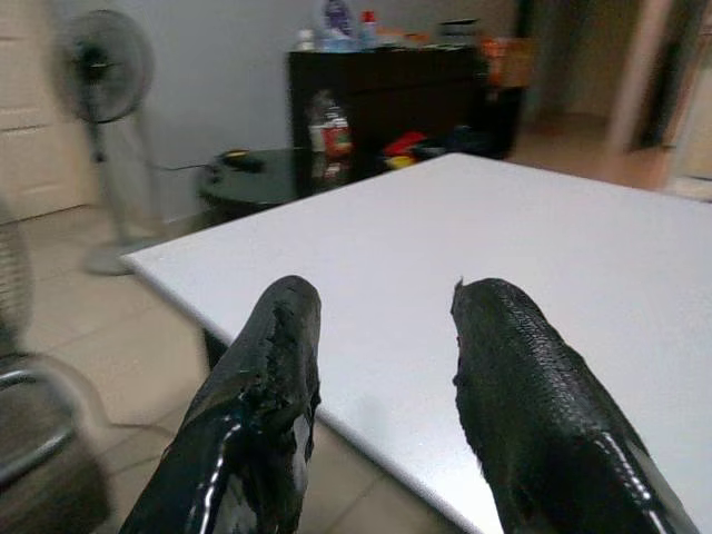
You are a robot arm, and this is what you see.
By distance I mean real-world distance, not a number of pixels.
The point at (x=223, y=230) to the point at (x=408, y=466), how far? Tell me briefly. -> Just about 39.4 cm.
Report the depth value at the point at (x=223, y=230). Tell me briefly. -> Roughly 55.9 cm from the viewpoint.
In this photo, does the point at (x=273, y=391) lie less than 10 cm from the point the shot was taken from? Reply YES or NO. -> YES.
Calculate the distance from the point at (x=582, y=378) to the point at (x=483, y=314). Tell me briefly. -> Roughly 2.2 cm in a straight line.
